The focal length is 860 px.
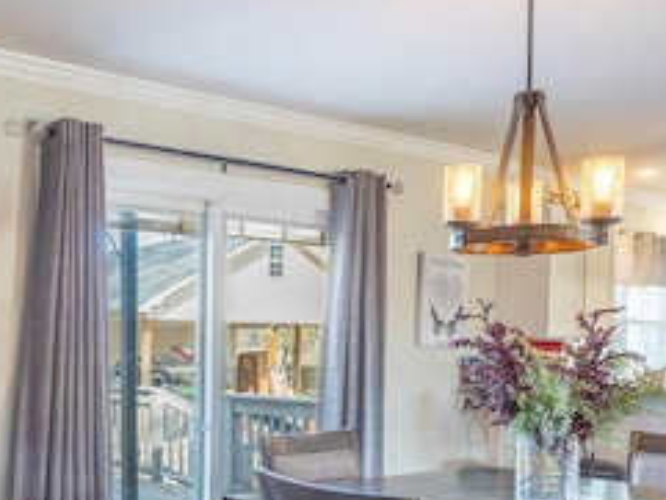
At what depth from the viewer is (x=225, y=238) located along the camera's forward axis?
4.06 meters

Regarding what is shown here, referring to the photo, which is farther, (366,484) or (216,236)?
(216,236)

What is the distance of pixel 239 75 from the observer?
3.64 m

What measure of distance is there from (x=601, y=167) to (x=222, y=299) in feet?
5.93

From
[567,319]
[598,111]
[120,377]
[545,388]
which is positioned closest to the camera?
[545,388]

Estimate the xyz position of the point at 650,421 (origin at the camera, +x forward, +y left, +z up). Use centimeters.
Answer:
(481, -158, -90)

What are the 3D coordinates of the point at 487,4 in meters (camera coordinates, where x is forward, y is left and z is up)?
(3.06, -0.45, 0.76)

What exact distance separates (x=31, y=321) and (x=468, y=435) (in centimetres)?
293

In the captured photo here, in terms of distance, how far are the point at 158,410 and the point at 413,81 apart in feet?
5.92

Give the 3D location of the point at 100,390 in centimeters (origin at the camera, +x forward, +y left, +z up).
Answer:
(323, 90, -54)

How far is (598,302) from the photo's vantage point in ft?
20.1

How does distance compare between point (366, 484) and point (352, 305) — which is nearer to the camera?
point (366, 484)

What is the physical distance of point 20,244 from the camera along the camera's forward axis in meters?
3.20

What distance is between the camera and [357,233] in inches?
173

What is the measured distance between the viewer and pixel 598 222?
278 cm

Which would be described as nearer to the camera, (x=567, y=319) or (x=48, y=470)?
(x=48, y=470)

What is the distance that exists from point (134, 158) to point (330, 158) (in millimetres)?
1195

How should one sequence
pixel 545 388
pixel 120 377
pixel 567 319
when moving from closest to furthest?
pixel 545 388 < pixel 120 377 < pixel 567 319

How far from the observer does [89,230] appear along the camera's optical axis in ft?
10.7

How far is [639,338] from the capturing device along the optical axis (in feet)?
22.0

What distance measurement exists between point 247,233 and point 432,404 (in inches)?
60.9

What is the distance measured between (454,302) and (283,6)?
8.52 ft

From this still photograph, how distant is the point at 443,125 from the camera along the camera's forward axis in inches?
184
